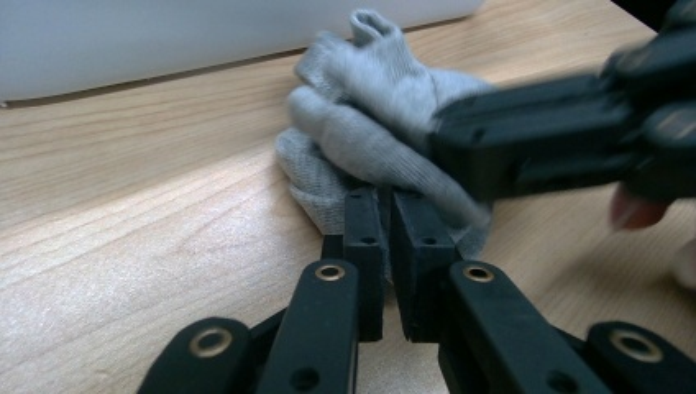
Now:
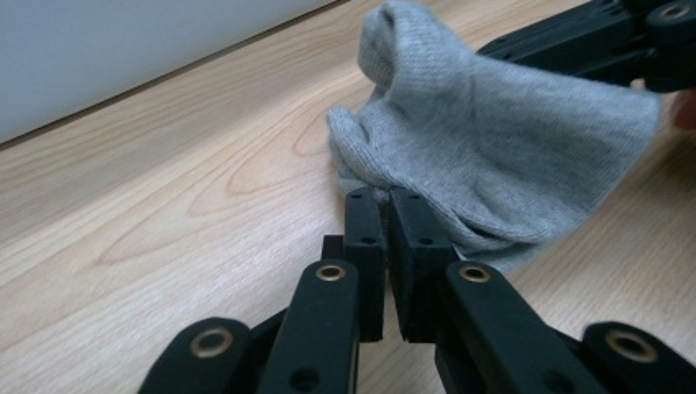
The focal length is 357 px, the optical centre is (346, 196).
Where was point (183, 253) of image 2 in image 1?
[273, 253]
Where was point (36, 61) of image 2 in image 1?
[137, 17]
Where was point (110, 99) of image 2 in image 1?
[178, 72]
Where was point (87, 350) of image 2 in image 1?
hidden
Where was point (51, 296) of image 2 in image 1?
[128, 281]
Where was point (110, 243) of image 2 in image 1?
[192, 231]
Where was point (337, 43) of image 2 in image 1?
hidden
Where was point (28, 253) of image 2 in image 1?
[96, 228]
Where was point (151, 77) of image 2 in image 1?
[228, 60]
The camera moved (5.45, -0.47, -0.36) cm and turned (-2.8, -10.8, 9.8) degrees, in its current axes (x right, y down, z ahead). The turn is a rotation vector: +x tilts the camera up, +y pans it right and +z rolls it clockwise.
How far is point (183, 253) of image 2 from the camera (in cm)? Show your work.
Same point in image 1: (273, 253)
Lens distortion: small
Corrected for the turn = (273, 253) rotated by (2.8, 10.8, -9.8) degrees = (350, 240)
Shift in x = 350 - 183 = 167 px
Pixels from centre = 350 - 346 = 4 px
Depth = (focal length * move right - pixels from centre * move ahead) / shift = (357 * 5.45 - 4 * (-0.36)) / 167 = (1945.65 - (-1.44)) / 167 = 1947.09 / 167 = 11.7 cm
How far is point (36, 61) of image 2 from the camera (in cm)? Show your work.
Same point in image 1: (137, 17)
Lens distortion: small
Corrected for the turn = (137, 17) rotated by (2.8, 10.8, -9.8) degrees = (190, 43)
Shift in x = 190 - 36 = 154 px
Pixels from centre = 190 - 346 = -156 px
Depth = (focal length * move right - pixels from centre * move ahead) / shift = (357 * 5.45 - (-156) * (-0.36)) / 154 = (1945.65 - 56.16) / 154 = 1889.49 / 154 = 12.3 cm
